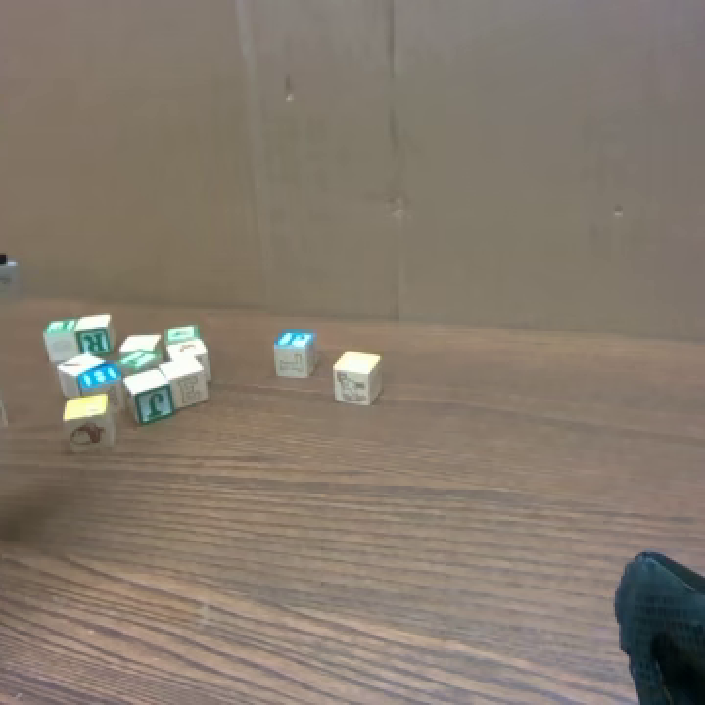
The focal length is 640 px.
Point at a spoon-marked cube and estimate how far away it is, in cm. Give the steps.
Location: (149, 390)
Edge pixels: (144, 372), (156, 419)
Span in the image = √((156 - 144)² + (419 - 372)²) = 49 px
Real span ≈ 3.9 cm
Depth = focal length · real span / span in the image = 640 · 3.9 / 49 = 50.9 cm
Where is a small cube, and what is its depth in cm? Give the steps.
Location: (357, 369)
Edge pixels: (357, 353), (357, 404)
Span in the image = 404 - 353 = 51 px
Real span ≈ 4.0 cm
Depth = focal length · real span / span in the image = 640 · 4.0 / 51 = 50.2 cm
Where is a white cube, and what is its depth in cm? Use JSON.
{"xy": [185, 371], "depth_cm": 51.3}
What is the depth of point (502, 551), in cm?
35.0
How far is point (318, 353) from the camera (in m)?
0.59
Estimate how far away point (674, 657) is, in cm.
8.2
